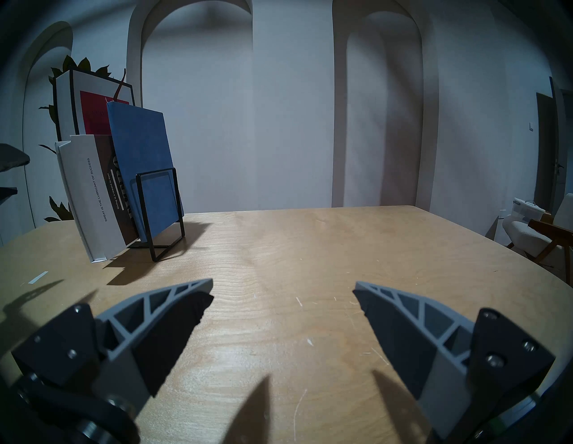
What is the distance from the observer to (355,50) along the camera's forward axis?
139.0 cm

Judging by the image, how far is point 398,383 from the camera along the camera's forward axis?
142mm

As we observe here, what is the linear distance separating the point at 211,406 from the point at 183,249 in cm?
29.0

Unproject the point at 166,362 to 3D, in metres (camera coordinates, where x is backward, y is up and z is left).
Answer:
(-0.072, -0.052, 0.043)

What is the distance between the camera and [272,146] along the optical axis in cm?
136.0

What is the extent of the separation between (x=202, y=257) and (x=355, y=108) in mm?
1598

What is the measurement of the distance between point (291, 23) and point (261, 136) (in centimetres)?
72.5

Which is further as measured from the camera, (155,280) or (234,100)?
(234,100)

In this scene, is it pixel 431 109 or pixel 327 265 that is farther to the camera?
pixel 431 109

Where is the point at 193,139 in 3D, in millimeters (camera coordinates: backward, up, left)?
(-1465, 576, 632)

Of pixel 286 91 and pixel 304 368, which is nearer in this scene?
pixel 304 368

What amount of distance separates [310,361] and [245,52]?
1.723 m

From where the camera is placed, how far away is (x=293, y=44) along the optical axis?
1.190 meters

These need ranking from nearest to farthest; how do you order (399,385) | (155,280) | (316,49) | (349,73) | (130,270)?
(399,385), (155,280), (130,270), (316,49), (349,73)

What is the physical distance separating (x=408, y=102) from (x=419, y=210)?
1390 mm

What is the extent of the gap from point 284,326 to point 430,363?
164 mm

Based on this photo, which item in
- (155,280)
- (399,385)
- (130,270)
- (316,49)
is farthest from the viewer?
(316,49)

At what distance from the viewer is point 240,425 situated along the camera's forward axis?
0.391ft

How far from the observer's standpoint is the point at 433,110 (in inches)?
56.14

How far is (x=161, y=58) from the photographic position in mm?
1281

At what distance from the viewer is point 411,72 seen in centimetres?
145.7

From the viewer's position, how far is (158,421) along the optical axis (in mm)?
115

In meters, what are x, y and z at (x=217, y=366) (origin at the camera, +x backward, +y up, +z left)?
(-0.164, -0.118, 0.054)
